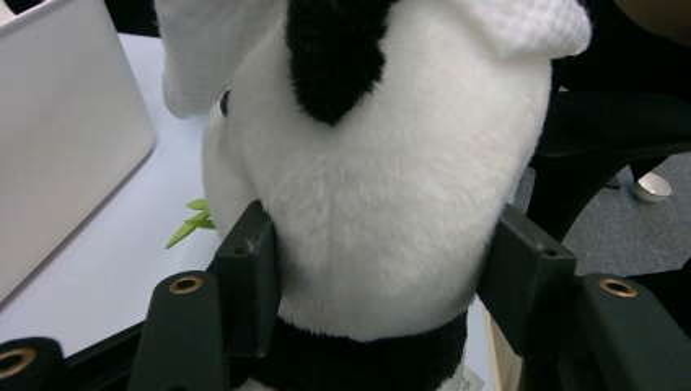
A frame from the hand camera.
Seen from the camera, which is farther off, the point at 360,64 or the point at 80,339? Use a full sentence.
For the point at 360,64 versus the point at 80,339, the deeper object is the point at 80,339.

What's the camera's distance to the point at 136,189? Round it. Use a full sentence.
The camera's distance to the point at 136,189 comes out to 30 cm.

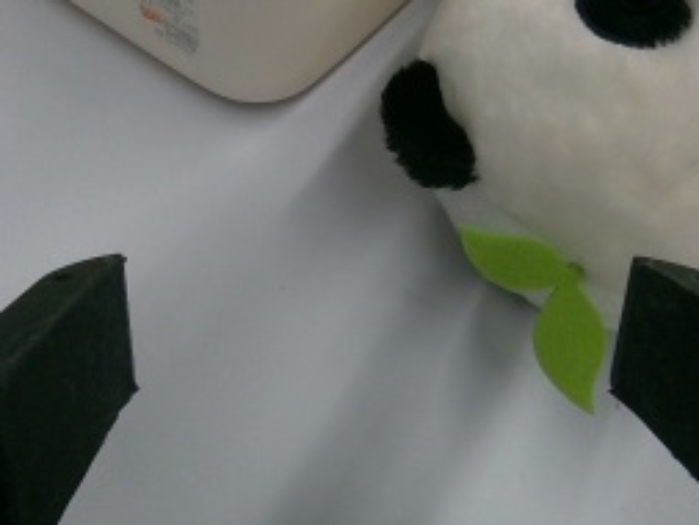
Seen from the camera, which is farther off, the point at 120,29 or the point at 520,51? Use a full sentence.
For the point at 120,29 versus the point at 520,51, the deeper object is the point at 120,29.

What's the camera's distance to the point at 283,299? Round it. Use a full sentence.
The camera's distance to the point at 283,299 comes out to 20 cm.

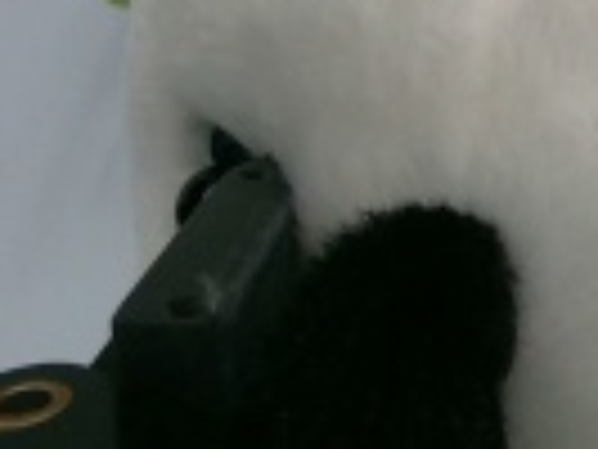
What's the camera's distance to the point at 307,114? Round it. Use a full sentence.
The camera's distance to the point at 307,114 comes out to 9 cm.

